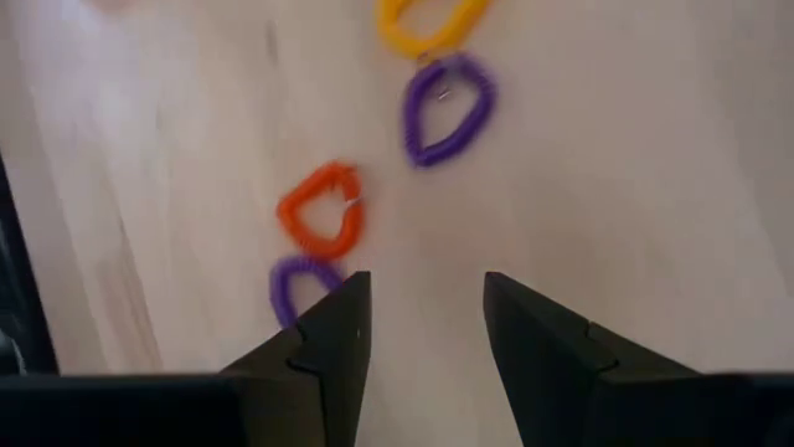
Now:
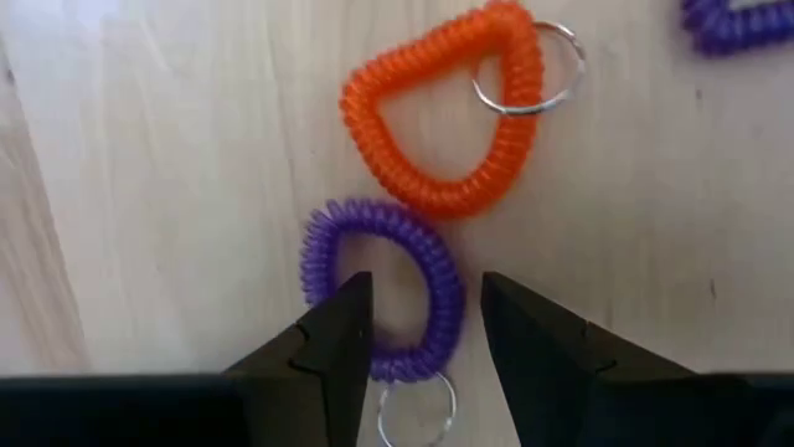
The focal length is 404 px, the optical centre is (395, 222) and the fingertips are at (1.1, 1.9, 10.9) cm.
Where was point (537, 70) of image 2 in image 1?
[354, 183]
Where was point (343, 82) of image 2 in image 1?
[276, 206]
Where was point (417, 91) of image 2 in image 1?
[308, 202]
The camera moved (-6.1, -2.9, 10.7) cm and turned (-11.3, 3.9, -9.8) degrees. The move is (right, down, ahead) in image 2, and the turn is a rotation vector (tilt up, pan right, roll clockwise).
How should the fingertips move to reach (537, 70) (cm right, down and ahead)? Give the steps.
Same point in image 1: (354, 183)
Lens distortion: small
Corrected for the turn = (354, 183) rotated by (11.3, -3.9, 9.8) degrees = (338, 90)
Shift in x = 338 − 537 = -199 px
Pixels from centre = 338 − 395 = -57 px
Depth = (focal length × move right − pixels from centre × move ahead) / shift = (404 × (-6.1) − (-57) × 10.7) / (-199) = (-2464.4 − (-609.9)) / (-199) = -1854.5 / (-199) = 9.3 cm
Right of the camera = (x − centre x) × depth / focal length = (537 − 395) × 9.3 / 404 = 3.3 cm
Down from the camera = (y − centre y) × depth / focal length = (70 − 222) × 9.3 / 404 = -3.5 cm
Offset = (right, down, depth) − fingertips = (3.3, -3.5, 9.3) − (1.1, 1.9, 10.9) = (2.2, -5.4, -1.6) cm
Between the fingers? no
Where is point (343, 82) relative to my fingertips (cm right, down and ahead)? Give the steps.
Same point in image 1: (276, 206)
Lens distortion: small
Corrected for the turn = (276, 206) rotated by (11.3, -3.9, 9.8) degrees = (253, 100)
Shift in x = 253 − 343 = -90 px
Pixels from centre = 253 − 395 = -142 px
Depth = (focal length × move right − pixels from centre × move ahead) / shift = (404 × (-6.1) − (-142) × 10.7) / (-90) = (-2464.4 − (-1519.4)) / (-90) = -945 / (-90) = 10.5 cm
Right of the camera = (x − centre x) × depth / focal length = (343 − 395) × 10.5 / 404 = -1.4 cm
Down from the camera = (y − centre y) × depth / focal length = (82 − 222) × 10.5 / 404 = -3.6 cm
Offset = (right, down, depth) − fingertips = (-1.4, -3.6, 10.5) − (1.1, 1.9, 10.9) = (-2.5, -5.5, -0.4) cm
Between the fingers? no
